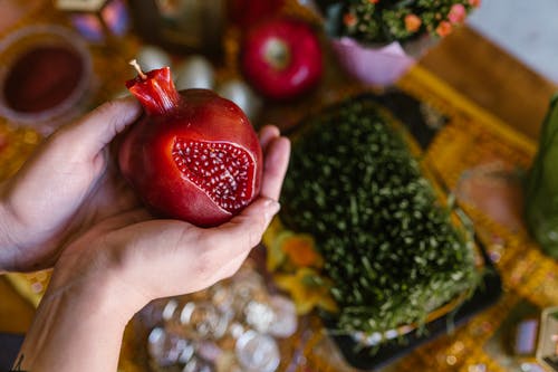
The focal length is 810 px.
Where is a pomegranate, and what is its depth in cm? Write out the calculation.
Position in the image: (190, 152)
Edges: (133, 79), (238, 212)
Size in pixels = sqrt((238 - 133)**2 + (212 - 79)**2) = 169 px
True size ~ 11.4 cm
Distance from the camera = focal length * true size / size in pixels = 810 * 11.4 / 169 = 54.6 cm
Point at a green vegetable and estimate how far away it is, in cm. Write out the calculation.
Position in the image: (373, 219)
Edges: (319, 114), (424, 317)
Size in pixels = sqrt((424 - 319)**2 + (317 - 114)**2) = 229 px
True size ~ 18.1 cm
Distance from the camera = focal length * true size / size in pixels = 810 * 18.1 / 229 = 64.0 cm
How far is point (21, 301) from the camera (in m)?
0.697
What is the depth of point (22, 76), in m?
0.746
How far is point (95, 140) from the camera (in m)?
0.574
